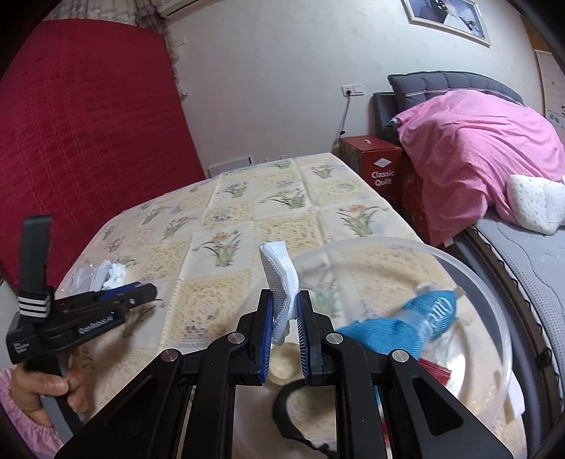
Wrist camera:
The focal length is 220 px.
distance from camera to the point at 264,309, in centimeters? 10.0 cm.
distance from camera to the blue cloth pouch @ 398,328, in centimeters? 10.9 cm.
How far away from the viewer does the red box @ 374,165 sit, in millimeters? 1180 mm.
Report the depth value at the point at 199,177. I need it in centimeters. 169.5 cm.
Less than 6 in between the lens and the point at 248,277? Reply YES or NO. NO.
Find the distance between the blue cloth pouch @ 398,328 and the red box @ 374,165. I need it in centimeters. 127.5 cm.
